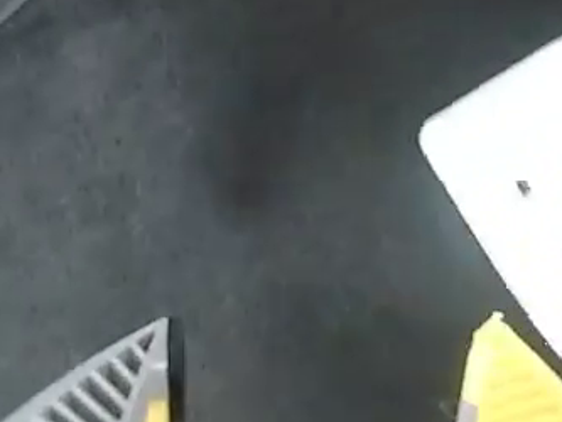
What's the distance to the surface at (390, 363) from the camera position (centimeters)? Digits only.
15.9
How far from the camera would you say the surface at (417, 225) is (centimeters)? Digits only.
14.4
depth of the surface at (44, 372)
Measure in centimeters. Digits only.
15.5
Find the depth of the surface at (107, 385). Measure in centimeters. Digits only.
10.8
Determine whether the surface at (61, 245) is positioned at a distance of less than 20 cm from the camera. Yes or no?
yes
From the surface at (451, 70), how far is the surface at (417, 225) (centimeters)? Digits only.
2.9
